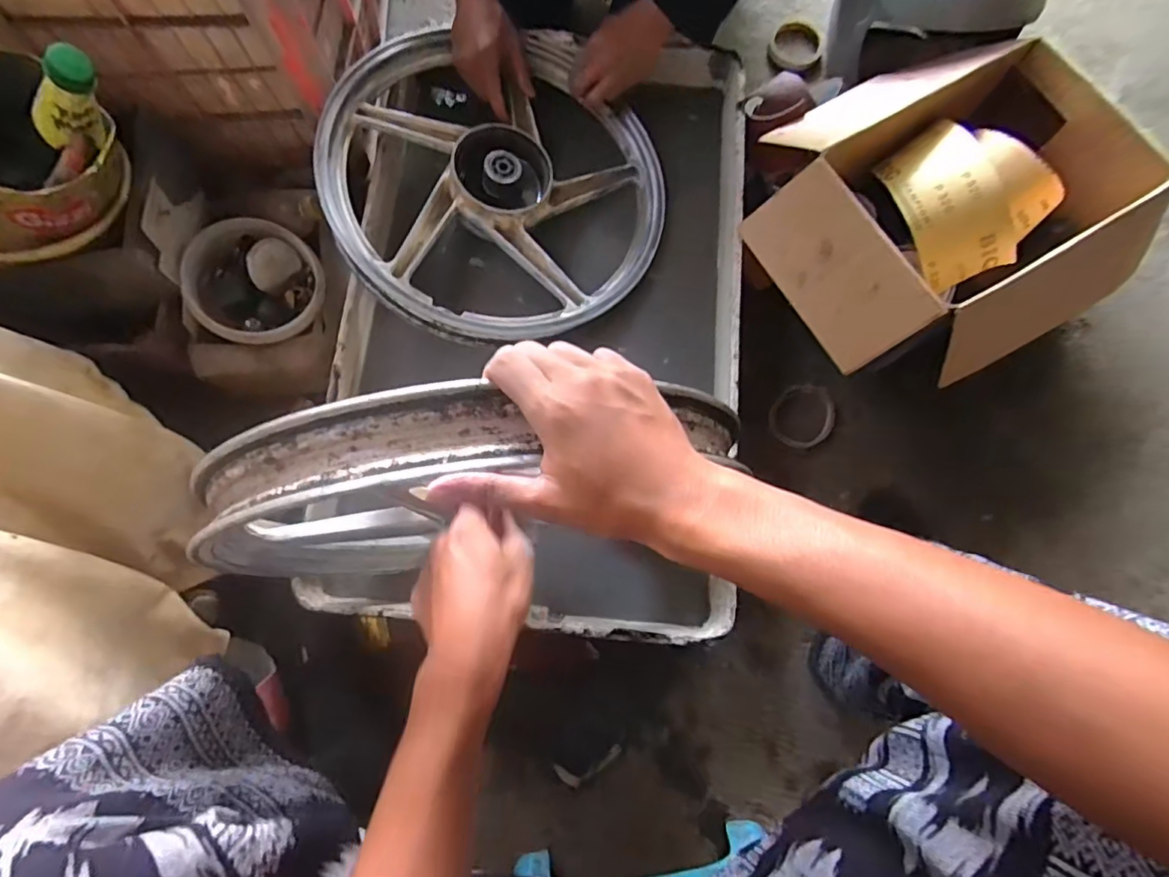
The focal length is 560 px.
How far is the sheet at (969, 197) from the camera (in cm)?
63.5
